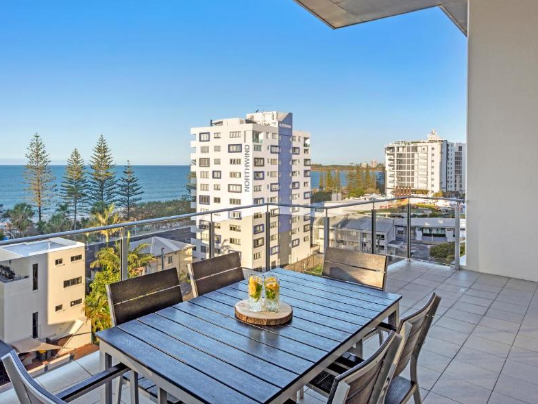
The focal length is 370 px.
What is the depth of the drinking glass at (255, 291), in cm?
172.0
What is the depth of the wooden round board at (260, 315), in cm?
165.3
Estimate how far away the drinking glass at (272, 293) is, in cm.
170.9
